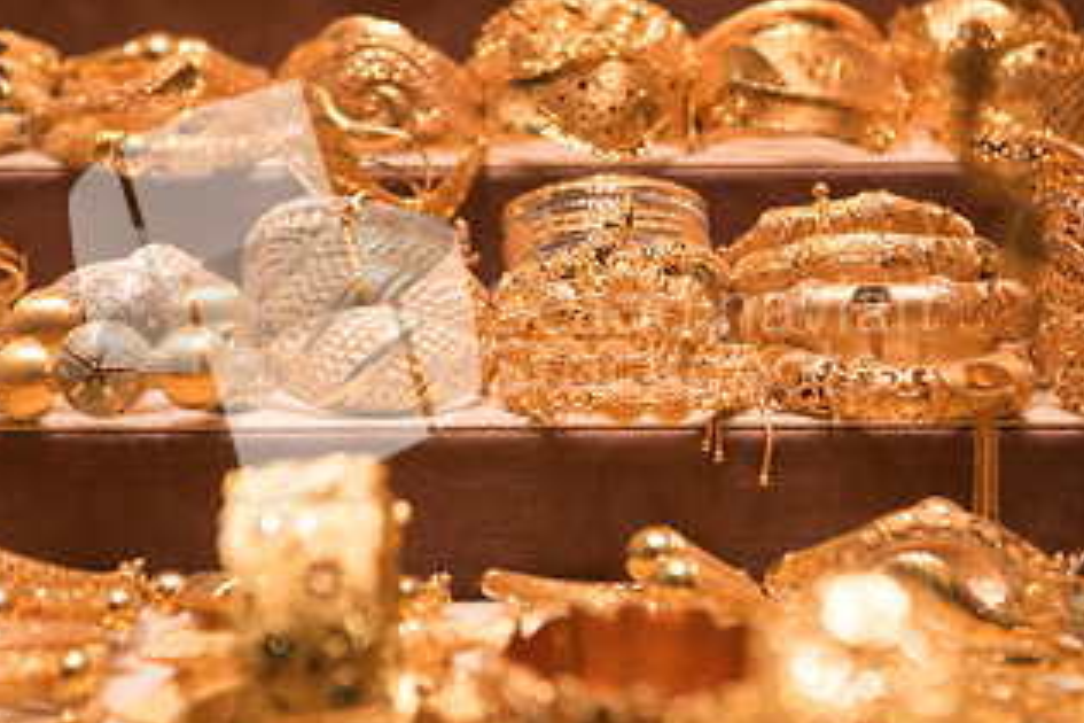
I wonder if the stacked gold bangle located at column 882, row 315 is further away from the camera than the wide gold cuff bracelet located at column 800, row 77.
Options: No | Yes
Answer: No
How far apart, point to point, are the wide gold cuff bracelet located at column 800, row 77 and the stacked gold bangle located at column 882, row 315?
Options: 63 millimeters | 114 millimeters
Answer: 114 millimeters
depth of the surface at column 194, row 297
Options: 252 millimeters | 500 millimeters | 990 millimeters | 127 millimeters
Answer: 500 millimeters
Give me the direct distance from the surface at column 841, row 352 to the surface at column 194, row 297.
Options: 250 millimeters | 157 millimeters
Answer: 157 millimeters
